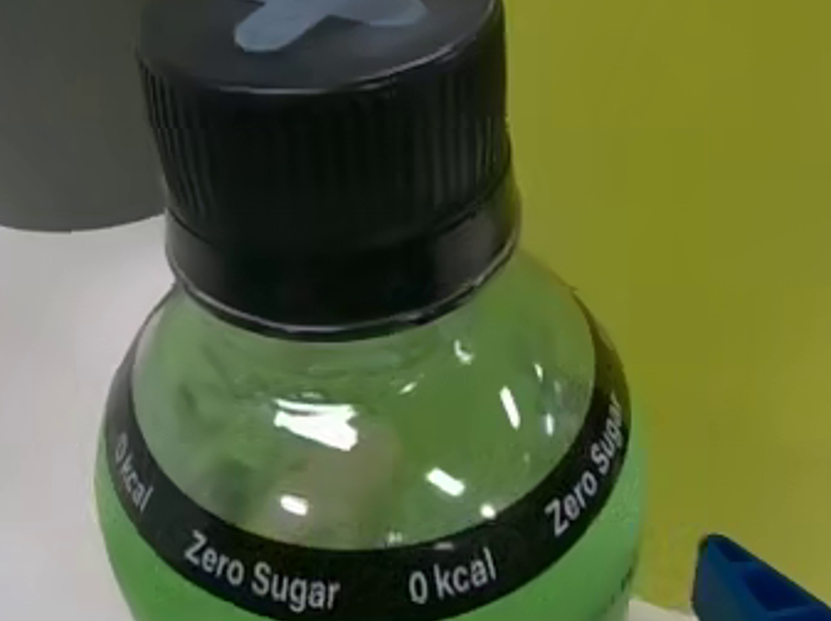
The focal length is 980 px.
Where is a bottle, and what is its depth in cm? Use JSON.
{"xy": [378, 523], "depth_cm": 8.5}
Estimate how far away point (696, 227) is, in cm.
16.5
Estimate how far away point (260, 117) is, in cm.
7.0
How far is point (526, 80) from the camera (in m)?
0.169
